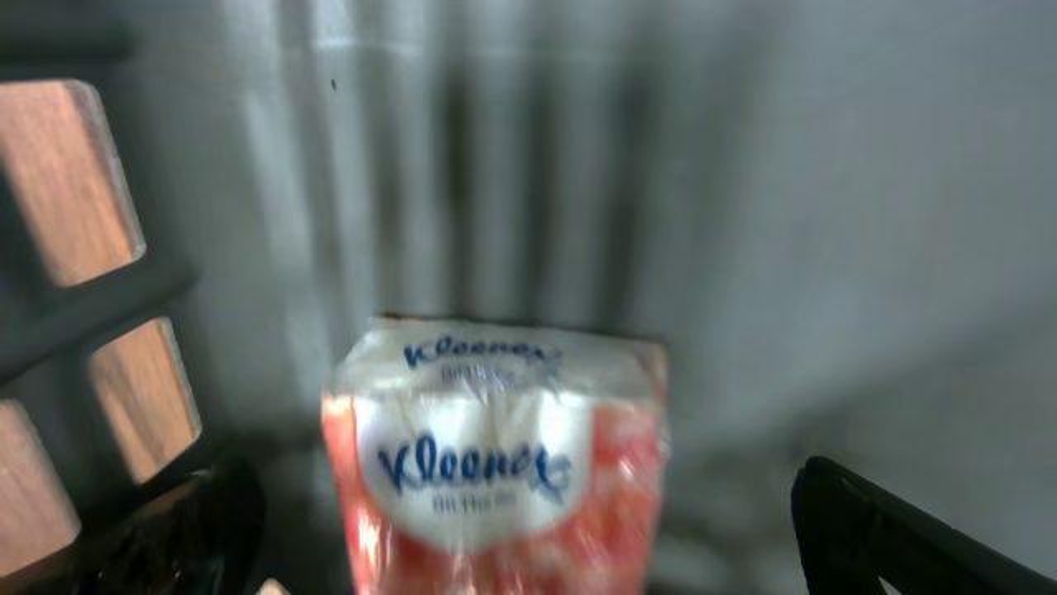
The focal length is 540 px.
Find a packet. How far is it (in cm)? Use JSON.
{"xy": [497, 428], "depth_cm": 7.9}
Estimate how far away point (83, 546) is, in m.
0.07
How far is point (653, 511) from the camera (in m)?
0.08
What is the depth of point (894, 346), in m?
0.09
